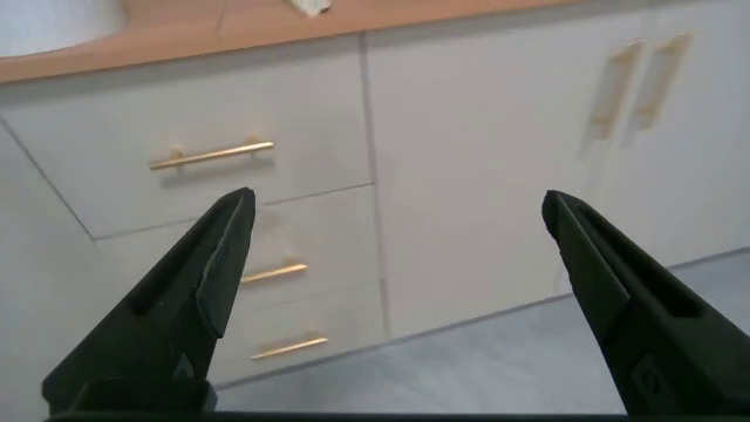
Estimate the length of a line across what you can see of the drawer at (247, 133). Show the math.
Actual span ≈ 40.2 cm
Opposite edges: (39, 164), (362, 116)
Apparent span = √((362 - 39)² + (164 - 116)²) = 327 px
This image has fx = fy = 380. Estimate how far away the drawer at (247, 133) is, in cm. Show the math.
Depth = focal length × actual span / apparent span = 380 × 40.2 / 327 = 46.7 cm
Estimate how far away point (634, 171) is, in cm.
79.0
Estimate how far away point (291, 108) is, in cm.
50.2
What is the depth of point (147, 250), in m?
0.571
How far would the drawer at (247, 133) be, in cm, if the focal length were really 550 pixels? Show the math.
Depth = focal length × actual span / apparent span = 550 × 40.2 / 327 = 67.6 cm
